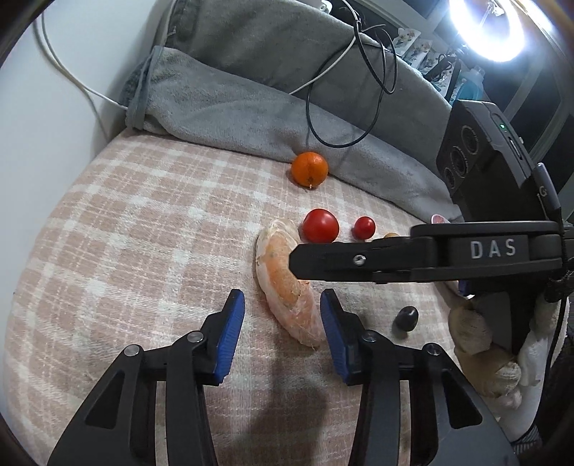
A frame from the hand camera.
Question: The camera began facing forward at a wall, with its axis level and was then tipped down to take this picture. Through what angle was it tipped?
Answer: 44°.

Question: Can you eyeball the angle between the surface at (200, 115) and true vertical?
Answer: 47°.

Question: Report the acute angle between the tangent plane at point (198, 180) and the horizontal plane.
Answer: 0°.

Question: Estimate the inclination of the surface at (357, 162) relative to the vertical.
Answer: 10°.

